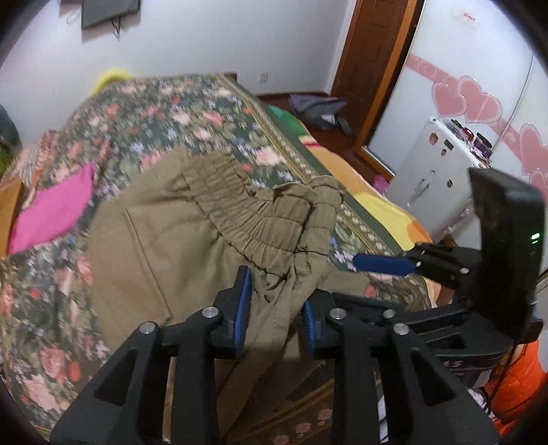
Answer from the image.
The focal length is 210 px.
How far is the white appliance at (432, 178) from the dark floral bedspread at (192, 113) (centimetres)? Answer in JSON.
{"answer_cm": 89.5}
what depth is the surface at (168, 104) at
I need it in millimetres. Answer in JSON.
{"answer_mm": 444}
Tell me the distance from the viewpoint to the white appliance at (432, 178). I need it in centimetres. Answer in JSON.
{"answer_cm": 69.2}
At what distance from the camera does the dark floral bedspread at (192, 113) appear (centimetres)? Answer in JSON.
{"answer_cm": 39.2}
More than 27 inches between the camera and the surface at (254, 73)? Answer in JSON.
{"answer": true}
